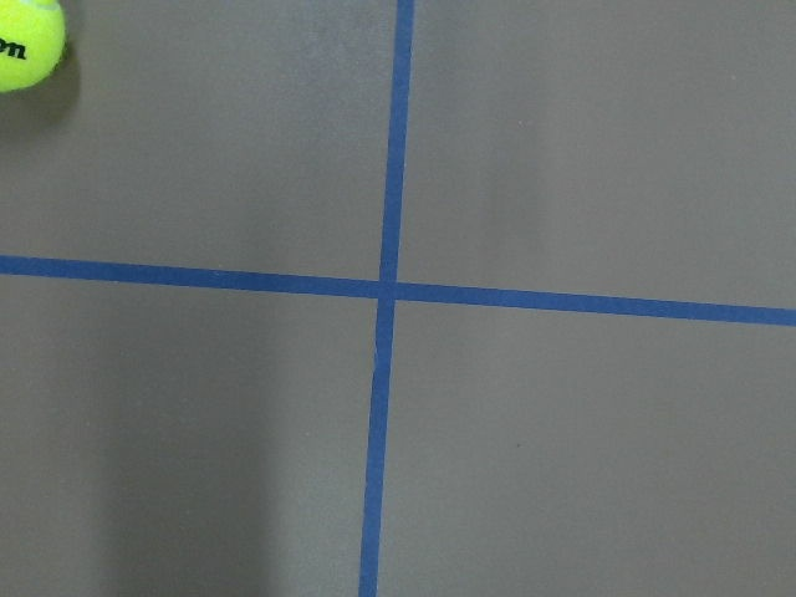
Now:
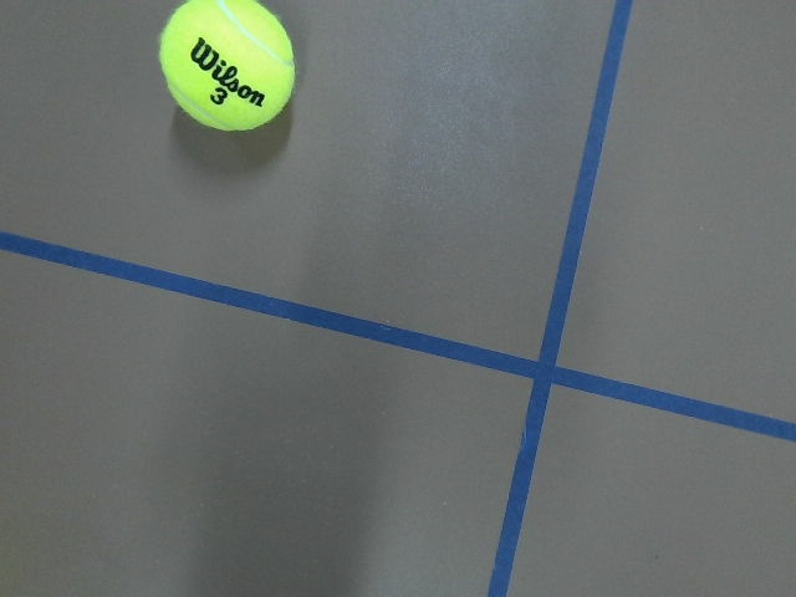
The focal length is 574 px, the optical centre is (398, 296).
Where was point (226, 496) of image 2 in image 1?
[86, 469]
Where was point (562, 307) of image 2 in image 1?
[395, 223]
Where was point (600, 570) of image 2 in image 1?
[466, 467]
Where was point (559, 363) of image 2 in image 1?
[399, 280]
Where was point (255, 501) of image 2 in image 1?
[117, 468]
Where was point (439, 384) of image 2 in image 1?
[284, 320]
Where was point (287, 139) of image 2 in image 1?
[79, 92]
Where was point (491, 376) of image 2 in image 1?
[335, 303]
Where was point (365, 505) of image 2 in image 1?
[229, 451]
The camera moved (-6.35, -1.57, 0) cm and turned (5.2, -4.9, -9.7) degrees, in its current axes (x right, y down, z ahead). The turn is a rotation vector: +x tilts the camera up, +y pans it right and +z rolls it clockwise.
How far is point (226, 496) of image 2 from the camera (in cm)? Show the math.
In image 1: (86, 469)
Lens distortion: small
Corrected for the turn = (86, 469) rotated by (-5.2, 4.9, 9.7) degrees = (111, 467)
Parallax in x = 111 - 226 = -115 px
Pixels from centre = 111 - 398 = -287 px
Depth = (focal length * move right - pixels from centre * move ahead) / parallax = (574 * (-6.35) - (-287) * 0) / (-115) = (-3644.9 - 0) / (-115) = -3644.9 / (-115) = 31.7 cm
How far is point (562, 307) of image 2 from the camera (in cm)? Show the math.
In image 1: (395, 223)
Lens distortion: small
Corrected for the turn = (395, 223) rotated by (-5.2, 4.9, 9.7) degrees = (452, 280)
Parallax in x = 452 - 562 = -110 px
Pixels from centre = 452 - 398 = 54 px
Depth = (focal length * move right - pixels from centre * move ahead) / parallax = (574 * (-6.35) - 54 * 0) / (-110) = (-3644.9 - 0) / (-110) = -3644.9 / (-110) = 33.1 cm
